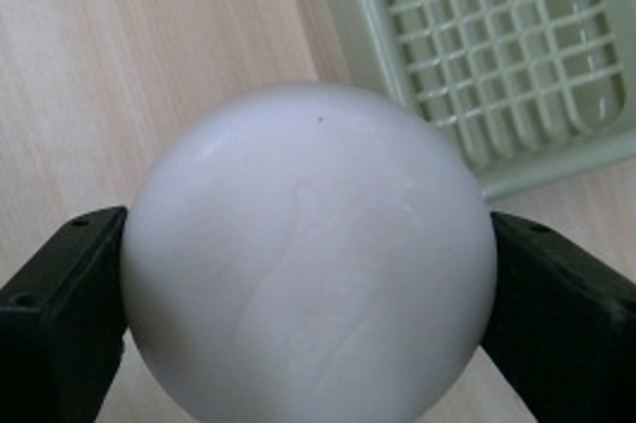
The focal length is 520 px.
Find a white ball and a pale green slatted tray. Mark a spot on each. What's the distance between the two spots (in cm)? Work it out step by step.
White ball: pixel (310, 251), depth ≈ 7.7 cm
Pale green slatted tray: pixel (502, 20), depth ≈ 16.8 cm
Difference in the image plane ≈ 9.8 cm
Depth difference = 16.8 - 7.7 = 9.1 cm
Total distance = √(difference in the image plane² + depth difference²) = √(9.8² + 9.1²) = 13.4 cm
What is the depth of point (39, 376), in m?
0.07
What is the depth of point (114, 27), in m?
0.19
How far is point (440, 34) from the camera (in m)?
0.17
